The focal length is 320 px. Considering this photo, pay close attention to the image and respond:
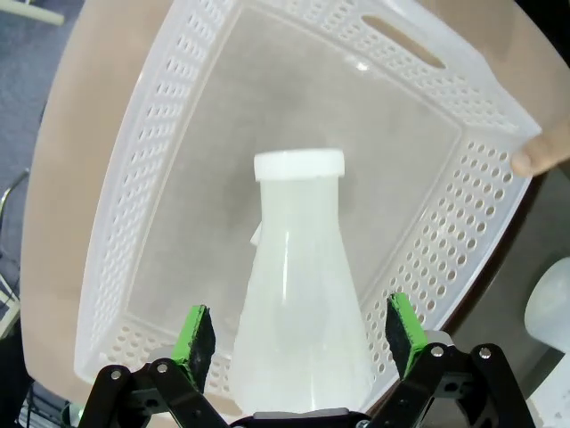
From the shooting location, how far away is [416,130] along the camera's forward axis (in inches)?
8.41

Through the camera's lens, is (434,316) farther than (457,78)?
Yes

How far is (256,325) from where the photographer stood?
0.193 metres

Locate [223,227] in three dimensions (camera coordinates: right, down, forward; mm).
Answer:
(-43, 7, 226)

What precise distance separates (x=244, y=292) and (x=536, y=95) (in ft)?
1.017

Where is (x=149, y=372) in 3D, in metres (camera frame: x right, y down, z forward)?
(-0.048, 0.055, 0.099)

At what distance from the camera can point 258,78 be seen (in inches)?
7.54

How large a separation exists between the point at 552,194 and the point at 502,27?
170mm

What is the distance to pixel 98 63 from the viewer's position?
0.584 feet

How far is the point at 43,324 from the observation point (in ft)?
0.808

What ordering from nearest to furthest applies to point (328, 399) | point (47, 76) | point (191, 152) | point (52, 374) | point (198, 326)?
point (198, 326), point (328, 399), point (191, 152), point (52, 374), point (47, 76)

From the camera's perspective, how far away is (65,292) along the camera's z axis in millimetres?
236

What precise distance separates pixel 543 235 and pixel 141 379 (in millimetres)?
362

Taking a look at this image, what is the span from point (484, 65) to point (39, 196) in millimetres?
311

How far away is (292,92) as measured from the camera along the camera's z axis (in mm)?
197

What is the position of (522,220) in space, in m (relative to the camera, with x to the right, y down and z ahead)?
(0.218, 0.002, 0.240)

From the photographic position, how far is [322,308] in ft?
0.585

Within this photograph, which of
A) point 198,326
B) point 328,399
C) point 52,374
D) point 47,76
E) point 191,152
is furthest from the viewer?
point 47,76

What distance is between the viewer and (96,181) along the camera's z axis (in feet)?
0.678

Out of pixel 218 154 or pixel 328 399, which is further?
pixel 218 154

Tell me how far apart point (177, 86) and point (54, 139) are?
4.68 inches

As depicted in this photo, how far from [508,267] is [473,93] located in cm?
20.2
